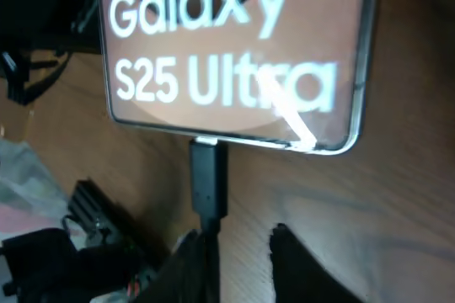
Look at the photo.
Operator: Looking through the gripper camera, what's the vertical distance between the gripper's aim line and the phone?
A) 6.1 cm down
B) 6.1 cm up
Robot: B
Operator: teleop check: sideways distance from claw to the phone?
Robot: 0.2 cm right.
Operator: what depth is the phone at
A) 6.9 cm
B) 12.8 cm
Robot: A
